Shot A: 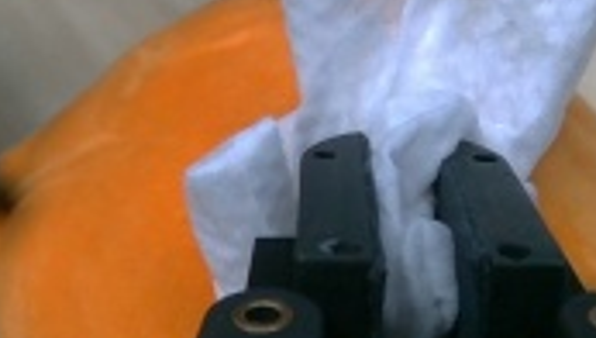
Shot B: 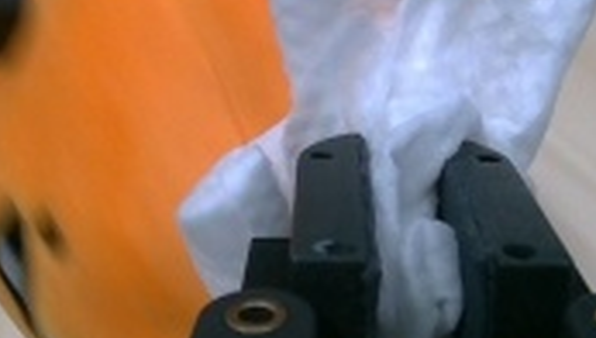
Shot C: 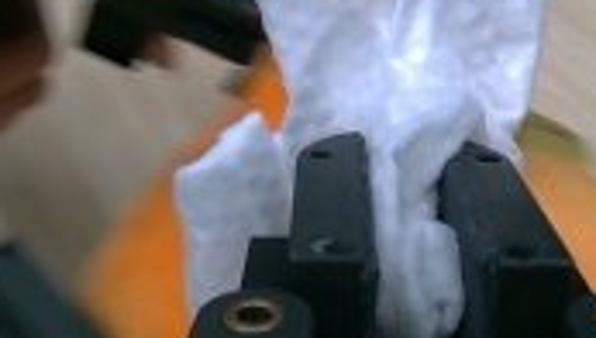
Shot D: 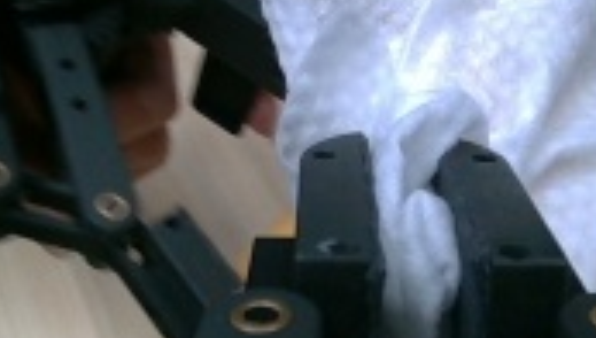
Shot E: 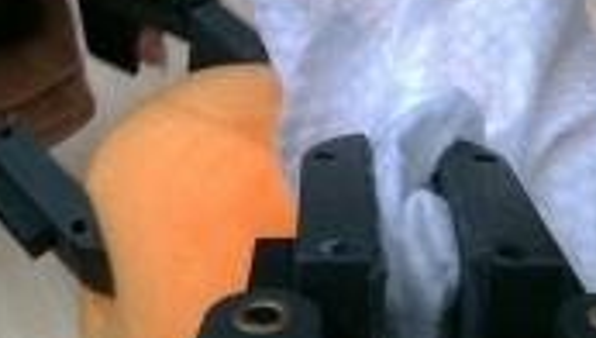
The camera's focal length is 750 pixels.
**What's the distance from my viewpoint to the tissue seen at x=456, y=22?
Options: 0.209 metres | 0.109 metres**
0.109 metres

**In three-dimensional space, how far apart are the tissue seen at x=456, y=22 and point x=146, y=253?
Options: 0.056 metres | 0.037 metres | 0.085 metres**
0.056 metres

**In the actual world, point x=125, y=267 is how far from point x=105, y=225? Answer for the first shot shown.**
0.008 metres

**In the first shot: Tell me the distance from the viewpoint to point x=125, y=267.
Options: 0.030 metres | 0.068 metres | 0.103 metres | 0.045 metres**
0.103 metres

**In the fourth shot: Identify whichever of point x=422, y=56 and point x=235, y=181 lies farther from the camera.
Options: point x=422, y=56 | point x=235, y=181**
point x=235, y=181

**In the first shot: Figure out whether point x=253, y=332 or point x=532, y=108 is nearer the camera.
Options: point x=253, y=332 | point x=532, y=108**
point x=253, y=332

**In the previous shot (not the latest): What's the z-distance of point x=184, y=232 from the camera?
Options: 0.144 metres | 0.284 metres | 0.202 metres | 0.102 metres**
0.144 metres

